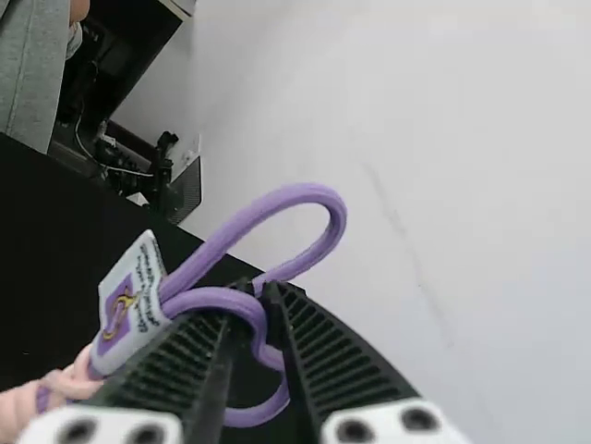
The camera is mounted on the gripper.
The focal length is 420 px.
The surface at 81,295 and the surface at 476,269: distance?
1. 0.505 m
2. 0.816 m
1
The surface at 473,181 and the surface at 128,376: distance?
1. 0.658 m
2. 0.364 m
1
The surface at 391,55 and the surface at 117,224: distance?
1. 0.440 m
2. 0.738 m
2
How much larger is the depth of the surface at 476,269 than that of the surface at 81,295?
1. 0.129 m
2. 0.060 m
1
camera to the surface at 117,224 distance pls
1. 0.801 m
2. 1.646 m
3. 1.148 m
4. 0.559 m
4
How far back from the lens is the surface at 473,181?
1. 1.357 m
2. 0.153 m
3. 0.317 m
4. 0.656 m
4
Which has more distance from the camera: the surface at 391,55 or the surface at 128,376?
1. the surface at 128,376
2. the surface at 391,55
2
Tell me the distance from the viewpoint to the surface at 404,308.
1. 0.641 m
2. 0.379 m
1
